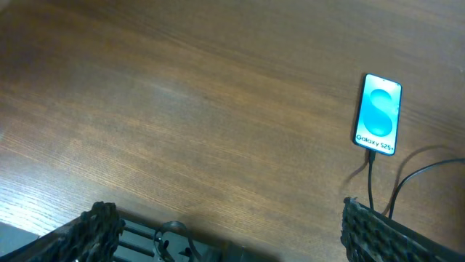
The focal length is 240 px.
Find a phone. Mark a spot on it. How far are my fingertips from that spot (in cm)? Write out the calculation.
Where the fingertips would meet: at (230, 215), depth ≈ 9.5 cm
Phone: at (376, 124), depth ≈ 43.4 cm
Ahead = object depth - fingertip depth = 43.4 - 9.5 = 33.9 cm
Right of the fingertips ≈ 26.7 cm
Down from the fingertips ≈ -4.7 cm
Straight-line distance = sqrt(ahead^2 + right^2 + down^2) = sqrt(33.9^2 + 26.7^2 + (-4.7)^2) = 43.4 cm
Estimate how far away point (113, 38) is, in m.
0.450
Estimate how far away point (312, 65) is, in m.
0.474
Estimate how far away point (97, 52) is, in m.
0.437
